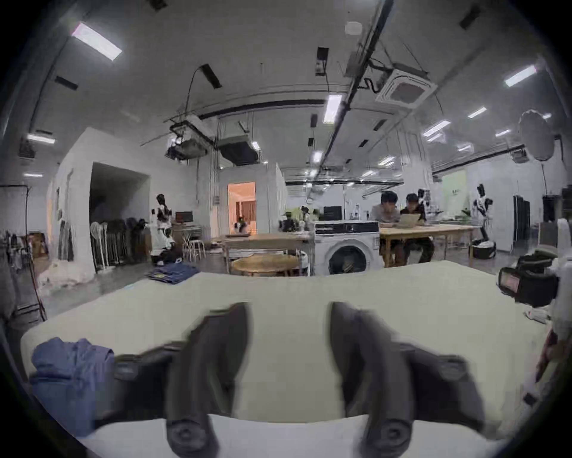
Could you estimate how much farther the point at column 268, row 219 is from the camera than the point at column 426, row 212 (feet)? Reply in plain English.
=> Around 10.0 feet deeper.
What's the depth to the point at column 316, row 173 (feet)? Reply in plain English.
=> About 26.1 feet from the camera.
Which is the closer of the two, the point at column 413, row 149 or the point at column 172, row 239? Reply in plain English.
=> The point at column 172, row 239, I think.
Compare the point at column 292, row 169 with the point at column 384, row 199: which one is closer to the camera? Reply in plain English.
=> The point at column 384, row 199.
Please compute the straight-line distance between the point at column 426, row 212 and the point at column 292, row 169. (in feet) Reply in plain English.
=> Looks like 20.4 feet.
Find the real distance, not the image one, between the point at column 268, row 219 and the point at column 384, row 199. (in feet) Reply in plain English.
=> Close to 15.4 feet.
